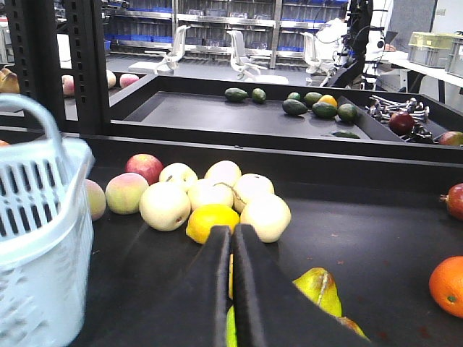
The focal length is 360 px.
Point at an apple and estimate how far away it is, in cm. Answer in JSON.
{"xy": [164, 202], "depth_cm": 59.1}
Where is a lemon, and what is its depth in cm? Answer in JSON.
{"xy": [211, 215], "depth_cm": 57.5}
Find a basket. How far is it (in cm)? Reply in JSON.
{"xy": [32, 249], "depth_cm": 30.2}
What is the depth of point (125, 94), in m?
1.238
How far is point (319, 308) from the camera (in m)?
0.071
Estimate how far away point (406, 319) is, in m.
0.470
